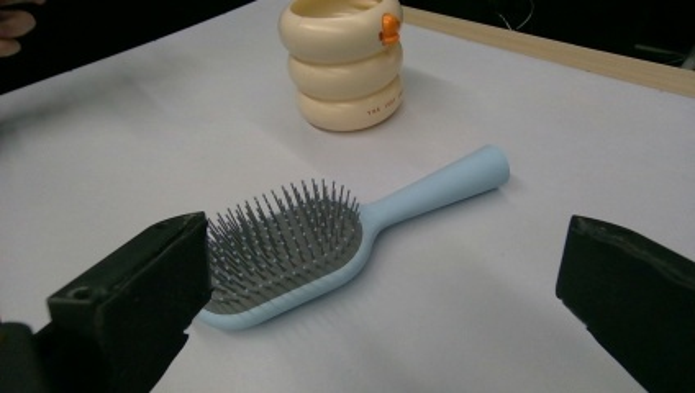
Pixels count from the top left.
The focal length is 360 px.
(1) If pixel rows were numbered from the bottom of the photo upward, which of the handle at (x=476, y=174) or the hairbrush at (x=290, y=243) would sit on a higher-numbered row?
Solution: the handle
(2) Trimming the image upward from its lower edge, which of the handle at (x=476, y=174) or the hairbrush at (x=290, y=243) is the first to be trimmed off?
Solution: the hairbrush
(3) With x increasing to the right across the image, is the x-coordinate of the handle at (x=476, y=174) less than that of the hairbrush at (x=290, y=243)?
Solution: no
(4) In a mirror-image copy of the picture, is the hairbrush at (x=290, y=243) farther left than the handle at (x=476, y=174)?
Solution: no
